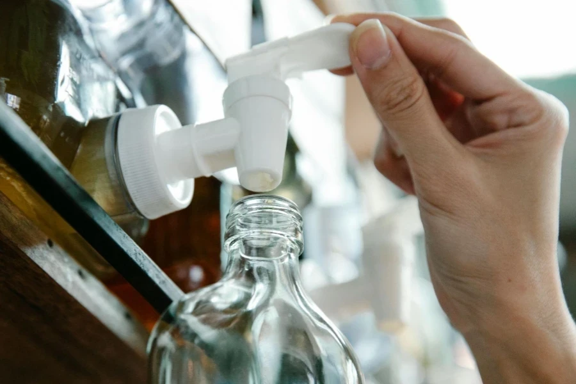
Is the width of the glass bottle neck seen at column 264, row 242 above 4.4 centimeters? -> Nope
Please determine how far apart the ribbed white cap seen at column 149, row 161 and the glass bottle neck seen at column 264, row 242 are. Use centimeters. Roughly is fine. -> 6 centimeters
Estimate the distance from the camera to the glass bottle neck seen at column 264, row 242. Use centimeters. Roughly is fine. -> 29 centimeters
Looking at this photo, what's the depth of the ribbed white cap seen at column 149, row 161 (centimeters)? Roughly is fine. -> 25 centimeters
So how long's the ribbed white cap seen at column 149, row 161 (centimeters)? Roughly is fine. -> 4 centimeters
